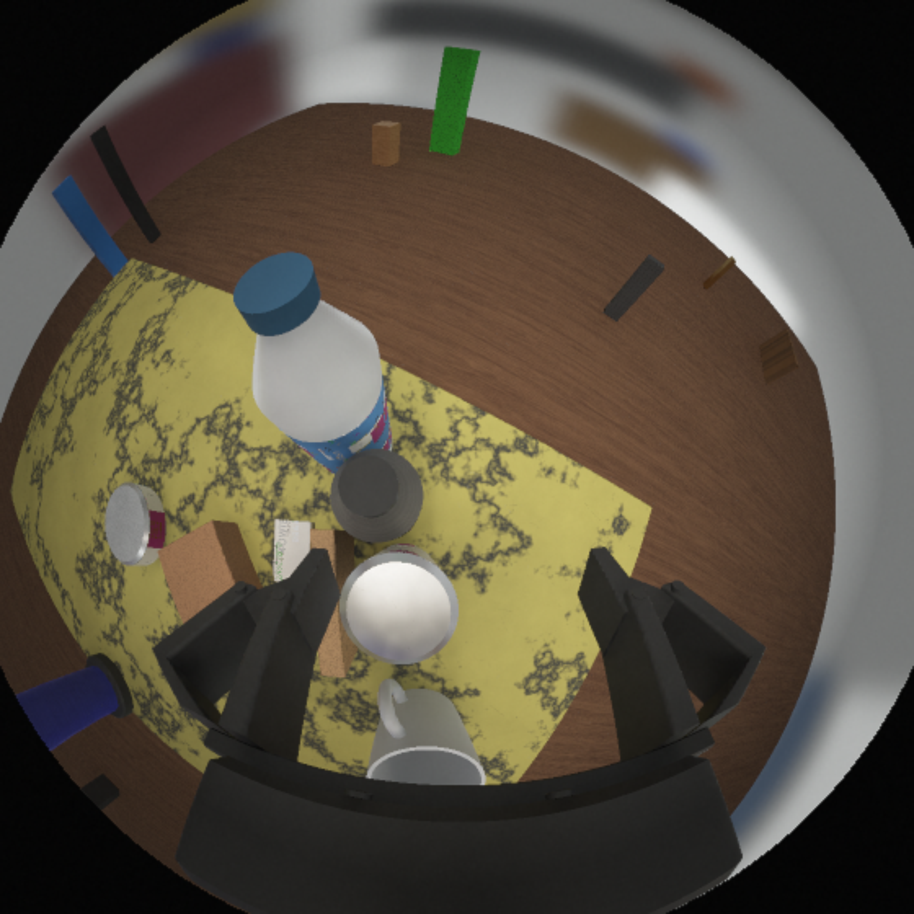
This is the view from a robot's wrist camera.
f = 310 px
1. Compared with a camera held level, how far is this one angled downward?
74°.
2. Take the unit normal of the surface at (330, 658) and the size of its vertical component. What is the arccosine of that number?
0°.
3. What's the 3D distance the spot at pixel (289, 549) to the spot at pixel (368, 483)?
13.9 cm.
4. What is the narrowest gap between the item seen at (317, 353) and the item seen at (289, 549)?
4.5 cm.
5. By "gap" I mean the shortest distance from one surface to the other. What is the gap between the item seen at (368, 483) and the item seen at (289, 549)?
3.6 cm.
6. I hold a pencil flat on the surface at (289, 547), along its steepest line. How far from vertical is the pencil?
90°.
